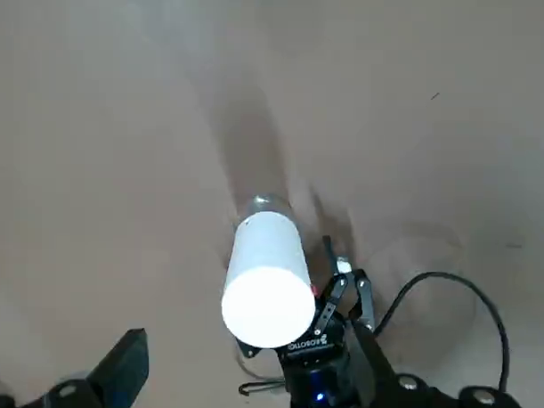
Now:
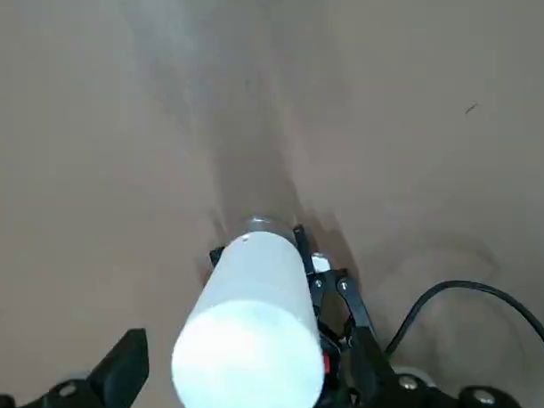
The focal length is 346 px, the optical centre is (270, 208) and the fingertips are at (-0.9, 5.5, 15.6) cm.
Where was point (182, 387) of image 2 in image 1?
[232, 328]
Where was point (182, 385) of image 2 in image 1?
[231, 327]
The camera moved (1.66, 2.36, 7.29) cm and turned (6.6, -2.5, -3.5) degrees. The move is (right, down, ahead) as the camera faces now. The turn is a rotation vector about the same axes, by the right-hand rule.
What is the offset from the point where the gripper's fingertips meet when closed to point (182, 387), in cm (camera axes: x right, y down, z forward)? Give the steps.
Same point in image 1: (232, 328)
Lens distortion: small
Without the rotation = (232, 328) rotated by (-6.6, 2.5, 3.5) degrees = (237, 372)
Parallax in x = 237 - 182 = 55 px
Pixels from centre = 237 - 270 = -33 px
Depth = (focal length * move right - pixels from centre * move ahead) / parallax = (346 * 1.66 - (-33) * 7.29) / 55 = (574.36 - (-240.57)) / 55 = 814.93 / 55 = 14.8 cm
Right of the camera = (x - centre x) * depth / focal length = (182 - 270) * 14.8 / 346 = -3.8 cm
Down from the camera = (y - centre y) * depth / focal length = (387 - 208) * 14.8 / 346 = 7.7 cm
From the fingertips = (right, down, depth) - fingertips = (-3.8, 7.7, 14.8) - (-0.9, 5.5, 15.6) = (-2.9, 2.2, -0.8) cm
Would closing now pinch that exact spot? no
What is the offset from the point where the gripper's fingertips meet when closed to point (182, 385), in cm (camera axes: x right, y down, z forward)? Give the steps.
Same point in image 1: (231, 327)
Lens distortion: small
Without the rotation = (231, 327) rotated by (-6.6, 2.5, 3.5) degrees = (236, 371)
Parallax in x = 236 - 182 = 54 px
Pixels from centre = 236 - 270 = -34 px
Depth = (focal length * move right - pixels from centre * move ahead) / parallax = (346 * 1.66 - (-34) * 7.29) / 54 = (574.36 - (-247.86)) / 54 = 822.22 / 54 = 15.2 cm
Right of the camera = (x - centre x) * depth / focal length = (182 - 270) * 15.2 / 346 = -3.9 cm
Down from the camera = (y - centre y) * depth / focal length = (385 - 208) * 15.2 / 346 = 7.8 cm
From the fingertips = (right, down, depth) - fingertips = (-3.9, 7.8, 15.2) - (-0.9, 5.5, 15.6) = (-3.0, 2.3, -0.4) cm
Would closing now pinch that exact spot? no
